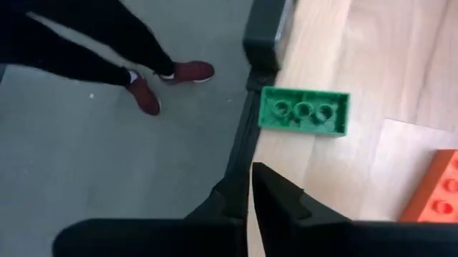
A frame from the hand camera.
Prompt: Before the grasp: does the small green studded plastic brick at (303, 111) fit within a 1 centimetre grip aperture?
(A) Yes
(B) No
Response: B

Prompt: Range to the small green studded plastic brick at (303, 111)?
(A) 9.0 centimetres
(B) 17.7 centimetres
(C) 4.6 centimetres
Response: B

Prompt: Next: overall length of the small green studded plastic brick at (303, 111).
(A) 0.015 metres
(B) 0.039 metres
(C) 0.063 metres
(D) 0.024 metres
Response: C

